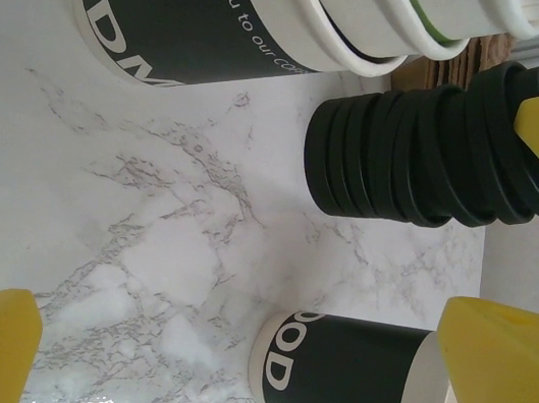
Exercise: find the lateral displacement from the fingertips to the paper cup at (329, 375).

4.5 cm to the right

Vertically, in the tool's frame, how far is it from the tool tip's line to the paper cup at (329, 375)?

10.7 cm down

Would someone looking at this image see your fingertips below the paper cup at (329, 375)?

no

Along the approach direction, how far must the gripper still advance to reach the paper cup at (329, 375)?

6.0 cm

